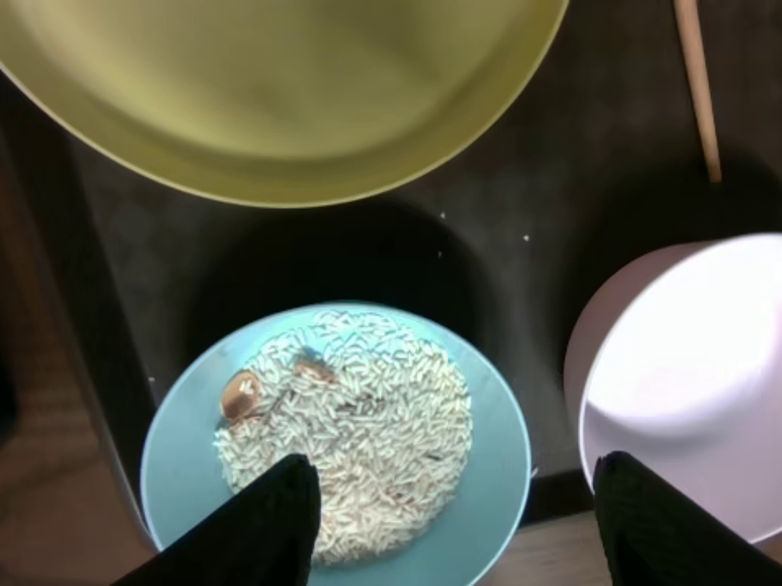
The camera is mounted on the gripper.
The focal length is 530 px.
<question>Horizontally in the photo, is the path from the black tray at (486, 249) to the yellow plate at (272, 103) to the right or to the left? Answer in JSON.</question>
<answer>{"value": "left"}</answer>
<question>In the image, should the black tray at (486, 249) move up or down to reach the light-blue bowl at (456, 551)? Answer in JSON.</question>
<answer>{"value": "down"}</answer>
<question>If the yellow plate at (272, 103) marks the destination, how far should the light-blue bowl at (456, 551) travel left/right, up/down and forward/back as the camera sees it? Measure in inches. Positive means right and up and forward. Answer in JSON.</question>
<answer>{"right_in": -2.4, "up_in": 6.1, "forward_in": -0.7}</answer>
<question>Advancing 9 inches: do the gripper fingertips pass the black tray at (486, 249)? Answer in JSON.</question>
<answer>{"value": true}</answer>
